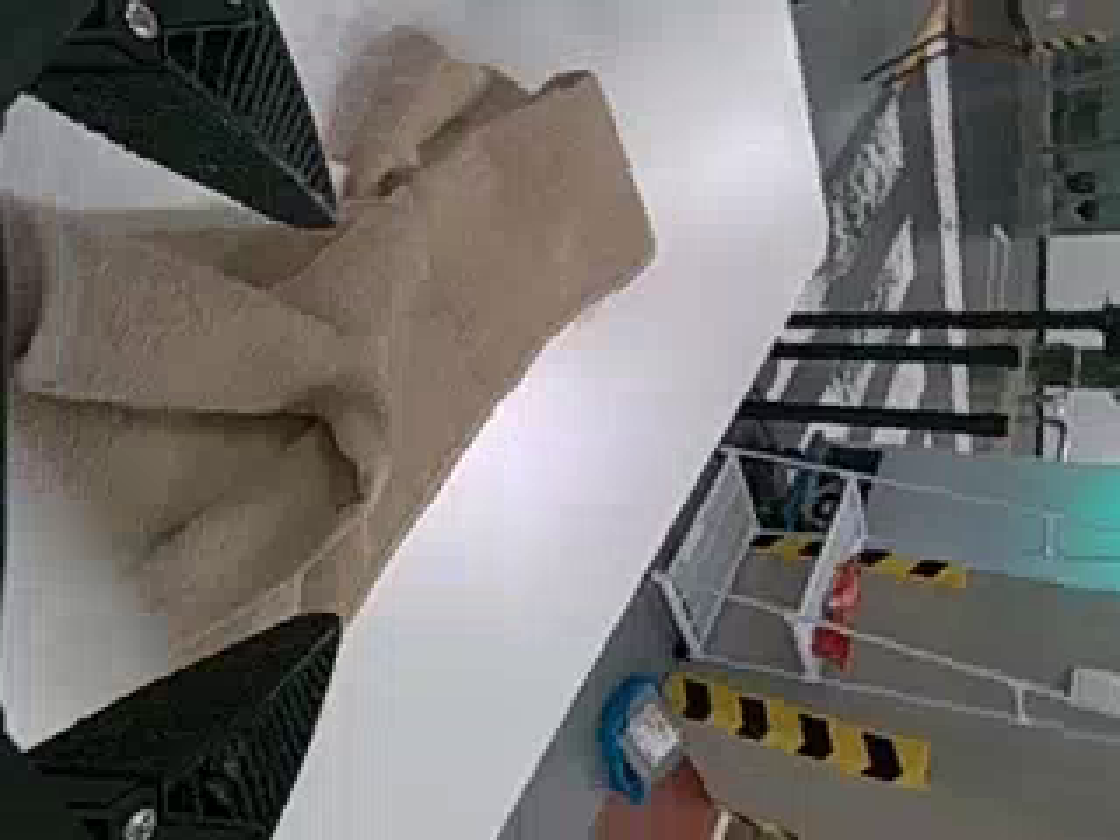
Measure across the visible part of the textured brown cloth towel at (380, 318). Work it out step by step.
True size: about 37.8 cm
Opposite edges: (25, 485), (637, 199)
Size in the image = sqrt((637 - 25)^2 + (485 - 199)^2) = 676 px
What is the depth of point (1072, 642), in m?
2.100
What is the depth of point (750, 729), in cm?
223.7
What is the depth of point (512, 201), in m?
0.460
